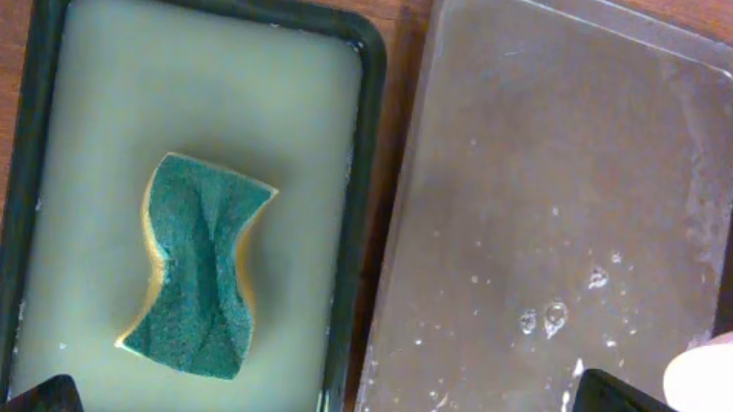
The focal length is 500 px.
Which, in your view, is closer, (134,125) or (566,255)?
(134,125)

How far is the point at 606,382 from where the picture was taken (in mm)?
86

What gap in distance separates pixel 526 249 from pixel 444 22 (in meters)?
0.172

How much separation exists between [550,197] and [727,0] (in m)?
0.237

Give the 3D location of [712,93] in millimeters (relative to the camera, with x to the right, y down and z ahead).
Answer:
(280, -91, 424)

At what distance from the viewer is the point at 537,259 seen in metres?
0.369

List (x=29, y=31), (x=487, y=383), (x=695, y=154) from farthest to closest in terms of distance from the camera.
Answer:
(x=695, y=154)
(x=487, y=383)
(x=29, y=31)

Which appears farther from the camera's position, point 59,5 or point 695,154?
point 695,154

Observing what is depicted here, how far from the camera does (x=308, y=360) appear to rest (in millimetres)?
310

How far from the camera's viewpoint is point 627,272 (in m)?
0.391

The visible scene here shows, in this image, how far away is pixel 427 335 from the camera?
0.341 m

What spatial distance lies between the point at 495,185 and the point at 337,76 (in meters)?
0.136

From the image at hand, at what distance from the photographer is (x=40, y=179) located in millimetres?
269

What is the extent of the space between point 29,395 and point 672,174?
1.469 feet

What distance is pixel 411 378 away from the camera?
1.102ft

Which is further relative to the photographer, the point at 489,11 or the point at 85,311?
the point at 489,11

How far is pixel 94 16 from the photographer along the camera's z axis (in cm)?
28.5

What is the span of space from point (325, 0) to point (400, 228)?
0.159m

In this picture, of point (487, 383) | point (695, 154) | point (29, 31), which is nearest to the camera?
point (29, 31)

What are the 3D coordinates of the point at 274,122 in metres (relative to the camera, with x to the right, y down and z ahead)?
(-0.058, -0.052, 0.313)

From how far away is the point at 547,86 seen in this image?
0.379 m

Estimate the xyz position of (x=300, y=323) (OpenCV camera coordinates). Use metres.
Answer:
(-0.042, 0.074, 0.310)

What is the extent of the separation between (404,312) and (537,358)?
0.357 ft
